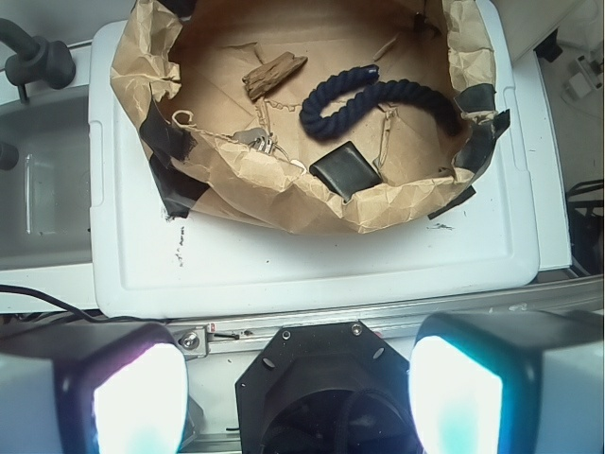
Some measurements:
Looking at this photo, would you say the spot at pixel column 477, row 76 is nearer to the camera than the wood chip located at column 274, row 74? yes
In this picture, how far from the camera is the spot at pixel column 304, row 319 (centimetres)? approx. 28.9 centimetres
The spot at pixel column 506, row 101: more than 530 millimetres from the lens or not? no
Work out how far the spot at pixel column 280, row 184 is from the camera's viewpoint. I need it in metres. approx. 0.184 metres
